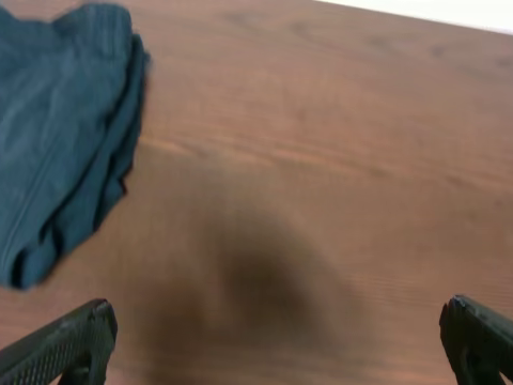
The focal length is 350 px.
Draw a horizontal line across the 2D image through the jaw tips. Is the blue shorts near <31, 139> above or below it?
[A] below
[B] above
[B]
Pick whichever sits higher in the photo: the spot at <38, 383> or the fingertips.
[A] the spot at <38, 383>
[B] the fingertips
[B]
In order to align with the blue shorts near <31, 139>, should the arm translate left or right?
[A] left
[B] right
[A]
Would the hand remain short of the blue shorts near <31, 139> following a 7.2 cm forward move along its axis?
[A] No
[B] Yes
[B]
